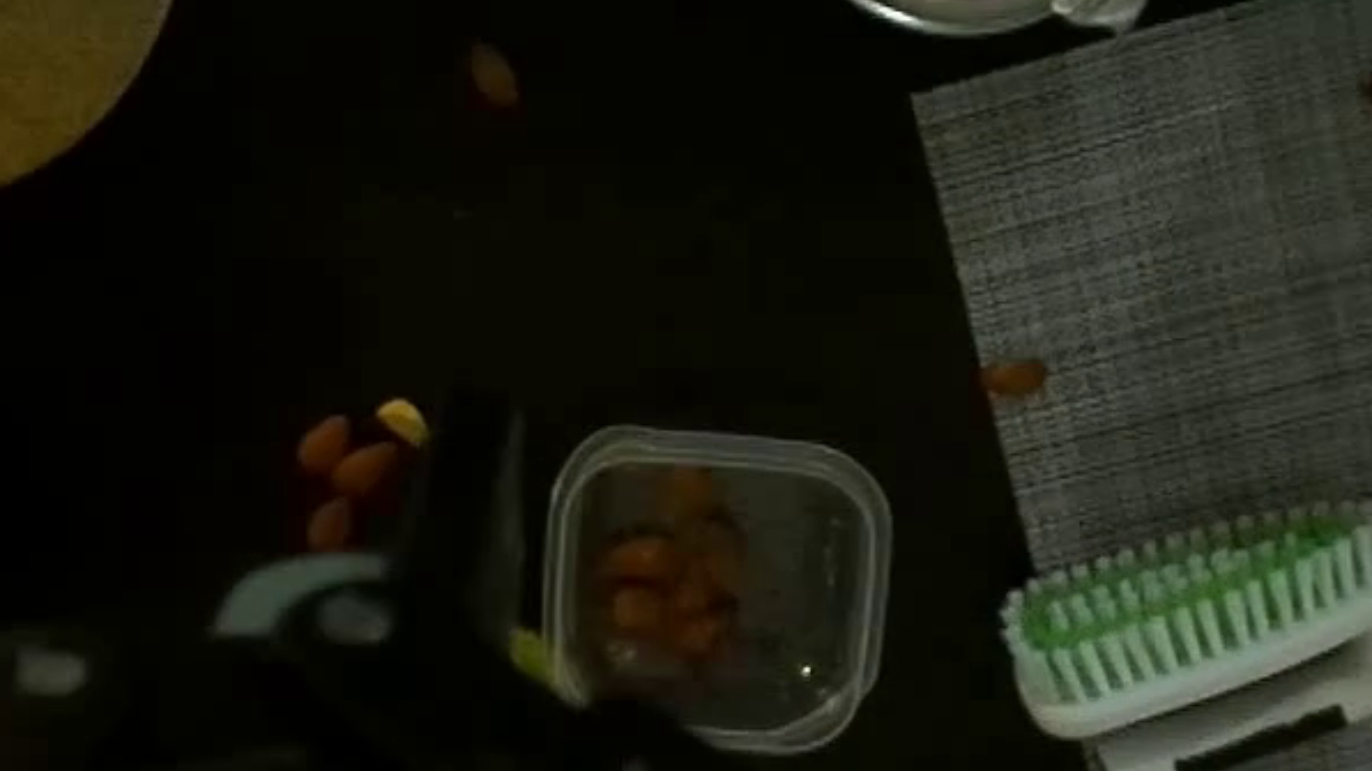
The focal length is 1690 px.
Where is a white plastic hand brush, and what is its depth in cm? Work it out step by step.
Location: (1216, 640)
Edges: (1184, 531), (1249, 752)
Size in pixels = √((1249 − 1184)² + (752 − 531)²) = 230 px
Physical size ≈ 6.3 cm
Distance = focal length × physical size ÷ size in pixels = 1690 × 6.3 ÷ 230 = 46.3 cm
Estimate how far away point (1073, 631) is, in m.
0.440
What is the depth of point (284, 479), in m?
0.487
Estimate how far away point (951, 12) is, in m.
0.372
